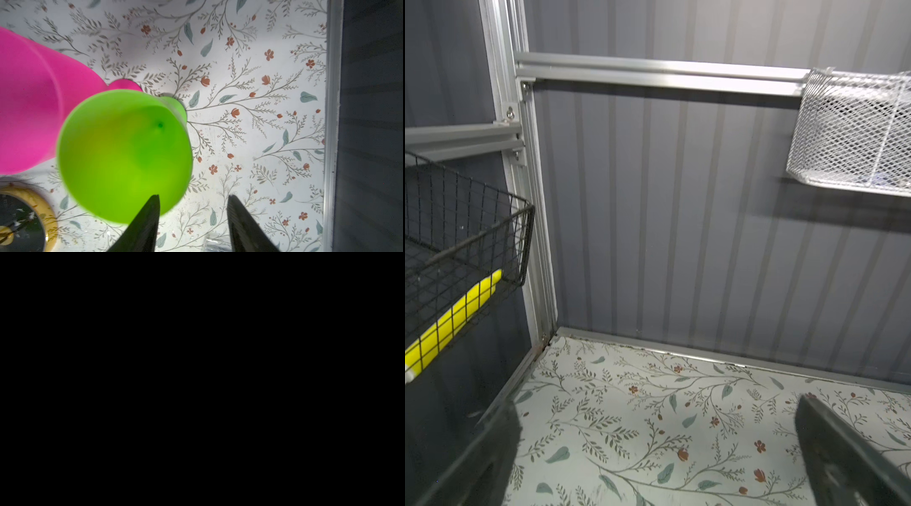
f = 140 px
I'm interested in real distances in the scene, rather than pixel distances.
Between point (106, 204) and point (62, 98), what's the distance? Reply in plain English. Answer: Around 6.9 centimeters, point to point.
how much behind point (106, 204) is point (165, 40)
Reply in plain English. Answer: Point (165, 40) is 14.7 centimeters farther back.
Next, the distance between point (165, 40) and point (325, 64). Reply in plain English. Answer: Just about 27.9 centimeters.
